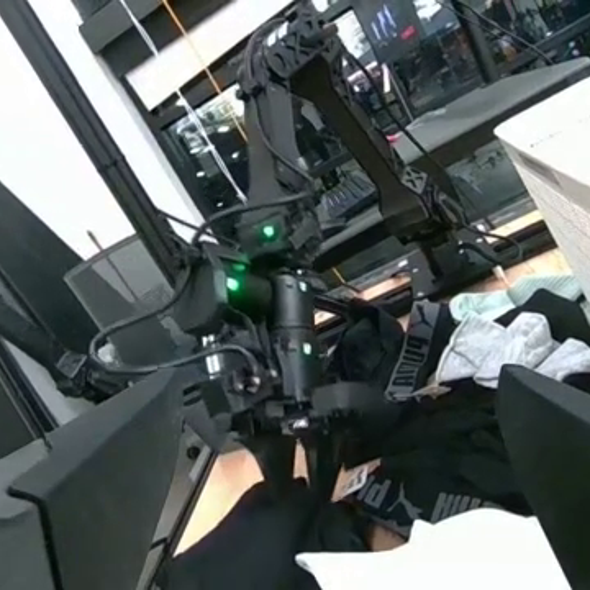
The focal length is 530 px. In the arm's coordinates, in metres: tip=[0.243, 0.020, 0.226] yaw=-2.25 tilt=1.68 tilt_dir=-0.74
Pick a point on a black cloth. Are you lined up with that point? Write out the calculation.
Black cloth: at (276, 526)
Where the gripper would land if lowered straight down: below the image
Gap right in the image ≈ -0.140 m
Gap up in the image ≈ 0.264 m
Image right, in the arm's axes = (cos(yaw), sin(yaw)) = (cos(-2.25), sin(-2.25)) = (-0.628, -0.778)
Image up, in the arm's axes = (-sin(yaw), cos(yaw)) = (0.778, -0.628)
Move = gap right × image right + gap up × image up = -0.140 × (-0.628, -0.778) + 0.264 × (0.778, -0.628) = (0.293, -0.057) m
New position = tip + move = (0.243, 0.020) + (0.293, -0.057) = (0.536, -0.037) m
Distance to move = √(0.293² + (-0.057)²) = 0.298 m
Lined up (within 0.02 m)? 0.298 ≥ 0.02, so no
